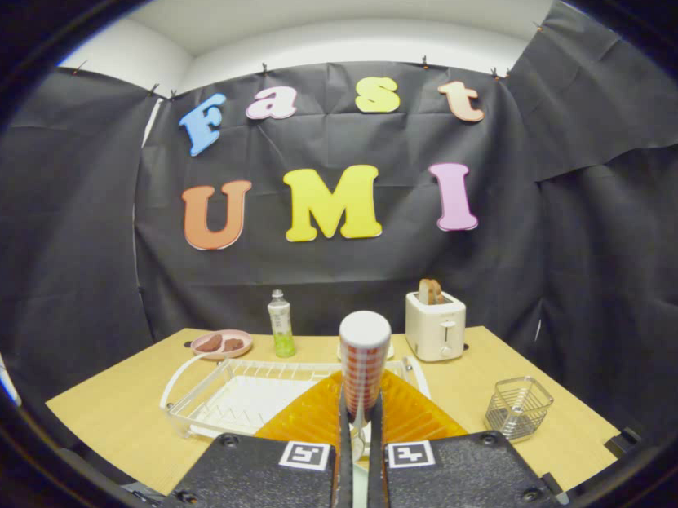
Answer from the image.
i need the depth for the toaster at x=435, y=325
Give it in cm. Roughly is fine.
Close to 58cm.
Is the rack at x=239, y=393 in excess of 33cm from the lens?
Yes.
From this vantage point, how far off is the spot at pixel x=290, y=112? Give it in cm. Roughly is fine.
97cm or so.
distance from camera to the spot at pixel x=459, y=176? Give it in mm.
I'd estimate 933mm.
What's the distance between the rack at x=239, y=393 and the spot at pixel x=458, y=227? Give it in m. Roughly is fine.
~0.94m
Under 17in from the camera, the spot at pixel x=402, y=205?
No.
